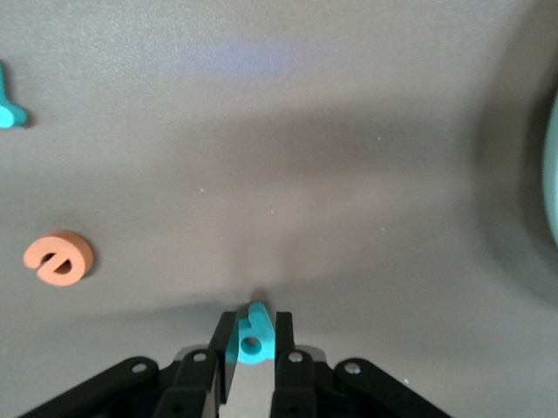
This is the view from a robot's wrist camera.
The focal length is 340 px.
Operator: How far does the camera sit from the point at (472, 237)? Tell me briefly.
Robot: About 16.3 cm from the camera.
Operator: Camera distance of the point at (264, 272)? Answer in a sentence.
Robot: It's 16.7 cm away.
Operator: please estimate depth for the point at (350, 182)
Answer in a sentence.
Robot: The depth is 15.3 cm.
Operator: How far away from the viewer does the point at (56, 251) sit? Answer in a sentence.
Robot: I'd say 15.2 cm.
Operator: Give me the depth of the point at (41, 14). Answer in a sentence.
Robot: It's about 12.7 cm away.
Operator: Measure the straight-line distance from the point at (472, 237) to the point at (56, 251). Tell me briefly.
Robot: Estimated: 19.6 cm.
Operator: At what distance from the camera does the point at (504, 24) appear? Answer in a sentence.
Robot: The depth is 13.2 cm.
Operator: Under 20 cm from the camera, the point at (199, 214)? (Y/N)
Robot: Y
